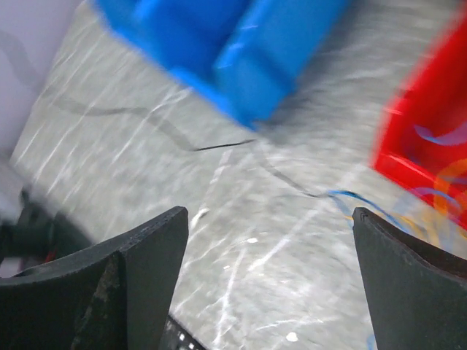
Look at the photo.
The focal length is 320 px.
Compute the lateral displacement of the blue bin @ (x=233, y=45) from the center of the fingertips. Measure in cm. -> Roughly 3.6 cm to the left for the blue bin @ (x=233, y=45).
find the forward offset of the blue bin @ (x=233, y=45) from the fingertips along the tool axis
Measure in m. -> Still 0.179 m.
